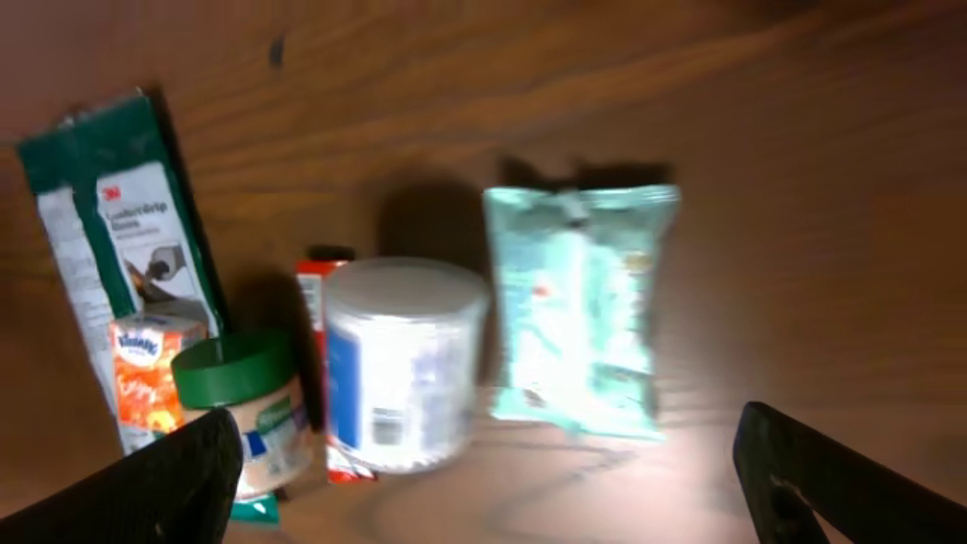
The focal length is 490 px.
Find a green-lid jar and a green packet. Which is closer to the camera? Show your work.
Green-lid jar: pixel (233, 370), depth ≈ 26.4 cm
Green packet: pixel (576, 239), depth ≈ 22.0 cm
Compare the depths: 22.0 < 26.4
Answer: green packet
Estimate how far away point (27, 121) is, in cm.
34.1
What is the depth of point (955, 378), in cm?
21.4
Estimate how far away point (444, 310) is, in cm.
21.3
